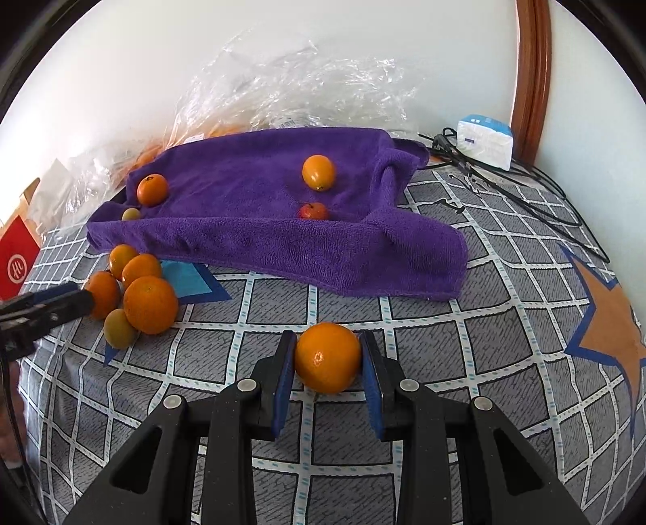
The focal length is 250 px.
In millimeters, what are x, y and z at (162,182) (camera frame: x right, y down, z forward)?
(-198, -110, 235)

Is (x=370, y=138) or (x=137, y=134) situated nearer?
(x=370, y=138)

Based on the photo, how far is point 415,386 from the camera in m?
0.075

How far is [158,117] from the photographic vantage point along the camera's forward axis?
0.364 metres

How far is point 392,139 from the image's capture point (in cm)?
26.2

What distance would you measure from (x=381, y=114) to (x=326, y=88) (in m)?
0.096

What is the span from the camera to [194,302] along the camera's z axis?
5.98 inches

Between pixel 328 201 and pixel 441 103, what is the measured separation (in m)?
0.374

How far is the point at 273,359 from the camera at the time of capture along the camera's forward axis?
91 mm

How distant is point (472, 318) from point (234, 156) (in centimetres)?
33.2

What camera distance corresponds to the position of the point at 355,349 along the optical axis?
10.3 cm

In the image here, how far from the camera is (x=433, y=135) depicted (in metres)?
0.389

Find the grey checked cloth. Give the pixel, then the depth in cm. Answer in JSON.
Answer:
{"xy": [443, 363], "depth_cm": 11.3}

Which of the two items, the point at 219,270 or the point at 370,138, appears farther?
the point at 370,138

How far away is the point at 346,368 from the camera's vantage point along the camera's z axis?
9.8 cm

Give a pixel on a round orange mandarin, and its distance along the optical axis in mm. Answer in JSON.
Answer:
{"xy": [327, 358], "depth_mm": 98}

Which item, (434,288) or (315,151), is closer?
(434,288)

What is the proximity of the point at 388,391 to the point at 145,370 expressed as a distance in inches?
5.57

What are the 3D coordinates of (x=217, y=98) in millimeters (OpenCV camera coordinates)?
(-196, -311, 325)
